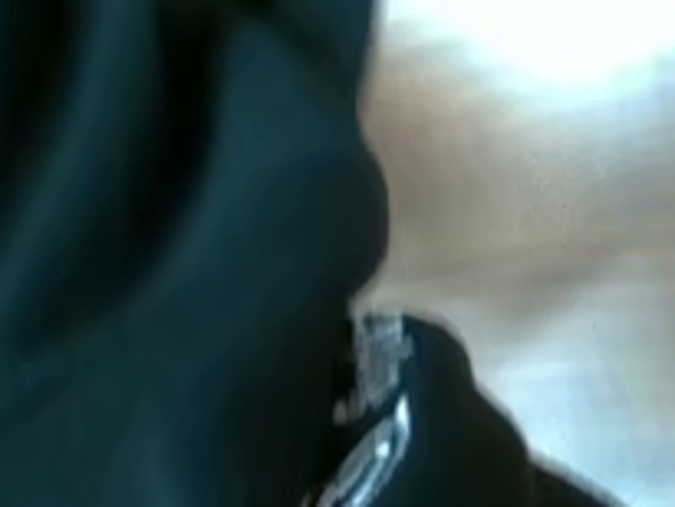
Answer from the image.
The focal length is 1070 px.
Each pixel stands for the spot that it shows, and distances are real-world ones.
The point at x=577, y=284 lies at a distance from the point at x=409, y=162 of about 5.8 cm.
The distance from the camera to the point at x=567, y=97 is 29.2 cm.
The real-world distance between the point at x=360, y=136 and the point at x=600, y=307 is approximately 8.2 cm.
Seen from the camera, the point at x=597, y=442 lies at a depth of 30.8 cm.
